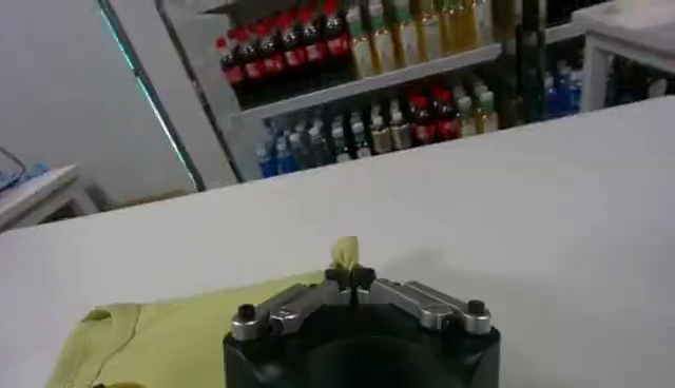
Point 182,335 has a depth from the camera of 27.9 centimeters.
Looking through the camera, point 502,330 is about 21.6 centimeters away.
From the look of it, point 418,26 is 104.9 centimeters from the camera.
Between point 286,226 and point 499,220, the one that comes first in depth is point 499,220.
In the comparison between point 7,202 and point 271,179, the closer to the camera is point 271,179.
The 3D distance between point 271,179 and point 499,220 comes to 31.3 centimeters.
The actual distance between point 502,330 and point 7,202 is close to 109.6 centimeters.
